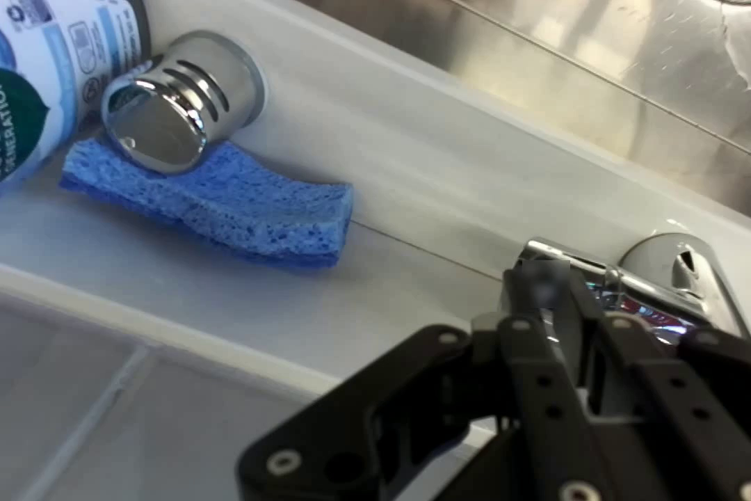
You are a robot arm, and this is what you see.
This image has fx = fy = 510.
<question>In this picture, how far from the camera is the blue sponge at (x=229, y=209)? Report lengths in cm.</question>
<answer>The depth is 22.0 cm.</answer>
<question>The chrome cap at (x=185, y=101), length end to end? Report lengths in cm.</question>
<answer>It measures roughly 6.9 cm.</answer>
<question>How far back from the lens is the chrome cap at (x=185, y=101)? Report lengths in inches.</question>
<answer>About 7.8 in from the camera.</answer>
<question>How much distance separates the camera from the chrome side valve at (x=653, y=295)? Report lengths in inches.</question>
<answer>Roughly 8.8 in.</answer>
